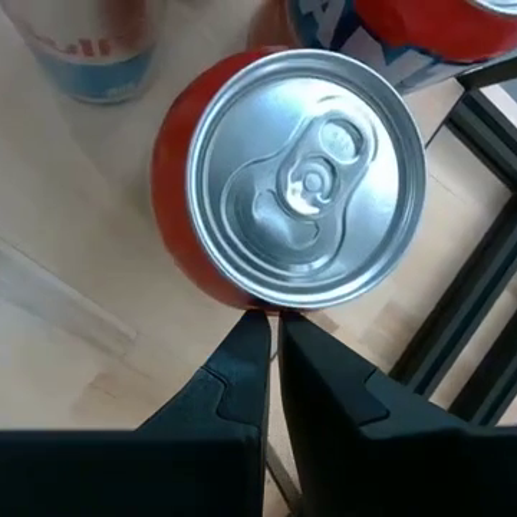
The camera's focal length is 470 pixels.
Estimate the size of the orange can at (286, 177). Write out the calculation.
Real size ≈ 6.2 cm
Edges: (151, 173), (423, 183)
Size in the image = √((423 - 151)² + (183 - 173)²) = 272 px
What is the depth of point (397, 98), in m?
0.101
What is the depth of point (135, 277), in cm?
21.3
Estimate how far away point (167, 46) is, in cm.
20.5
